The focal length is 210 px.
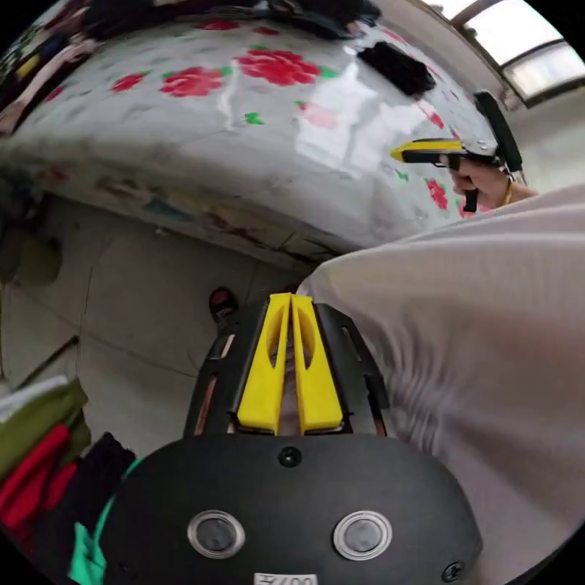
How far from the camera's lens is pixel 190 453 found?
0.044 metres

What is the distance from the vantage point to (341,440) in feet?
0.161

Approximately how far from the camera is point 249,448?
0.047 m

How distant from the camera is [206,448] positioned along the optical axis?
0.046 metres

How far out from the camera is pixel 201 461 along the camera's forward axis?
0.138ft

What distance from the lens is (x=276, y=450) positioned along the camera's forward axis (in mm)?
47

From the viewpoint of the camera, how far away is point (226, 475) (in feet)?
0.130

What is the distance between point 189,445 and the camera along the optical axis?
0.045m
